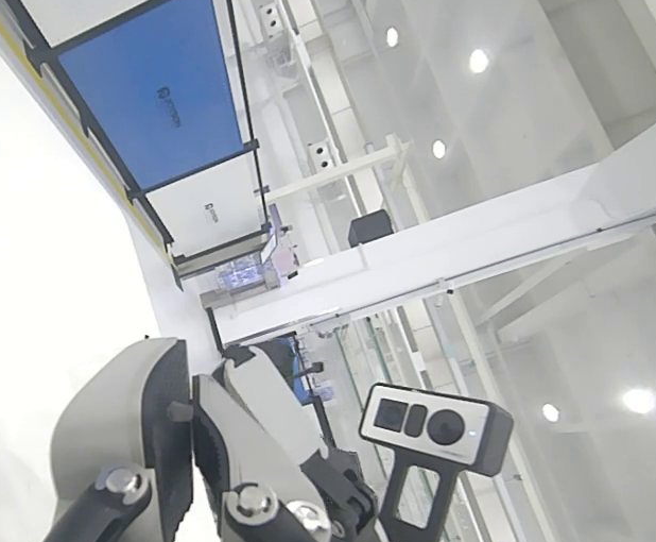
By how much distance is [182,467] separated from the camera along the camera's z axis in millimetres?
106

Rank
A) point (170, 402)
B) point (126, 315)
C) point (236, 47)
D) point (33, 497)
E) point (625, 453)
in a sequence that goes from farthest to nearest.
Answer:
point (625, 453), point (236, 47), point (126, 315), point (33, 497), point (170, 402)

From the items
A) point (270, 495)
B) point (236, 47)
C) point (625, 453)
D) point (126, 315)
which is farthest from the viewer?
point (625, 453)

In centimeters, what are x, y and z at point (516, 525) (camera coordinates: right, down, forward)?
(166.3, 239.2, 473.3)

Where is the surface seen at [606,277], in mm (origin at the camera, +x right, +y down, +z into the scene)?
(1774, 124, 3999)

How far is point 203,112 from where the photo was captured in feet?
7.67

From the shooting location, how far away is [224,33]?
207.5 centimetres

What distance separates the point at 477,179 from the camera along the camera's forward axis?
468.6 cm

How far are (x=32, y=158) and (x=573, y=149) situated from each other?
159.42 inches

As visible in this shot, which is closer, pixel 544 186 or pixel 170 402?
pixel 170 402

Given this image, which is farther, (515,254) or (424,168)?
(424,168)

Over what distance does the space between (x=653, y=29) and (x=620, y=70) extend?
11.52 inches

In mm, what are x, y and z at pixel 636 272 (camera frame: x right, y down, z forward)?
(1847, 88, 3820)

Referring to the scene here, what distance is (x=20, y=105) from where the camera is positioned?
0.40 meters

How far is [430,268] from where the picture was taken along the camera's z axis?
3.39 meters

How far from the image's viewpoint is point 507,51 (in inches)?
171.28

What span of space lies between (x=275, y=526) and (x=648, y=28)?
419.9 centimetres

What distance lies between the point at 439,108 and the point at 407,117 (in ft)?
1.07

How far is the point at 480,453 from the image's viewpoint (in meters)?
0.23

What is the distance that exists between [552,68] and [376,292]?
1.94 m

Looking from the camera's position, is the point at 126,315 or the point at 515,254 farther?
the point at 515,254

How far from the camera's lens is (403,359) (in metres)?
4.96

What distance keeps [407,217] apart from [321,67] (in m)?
1.82
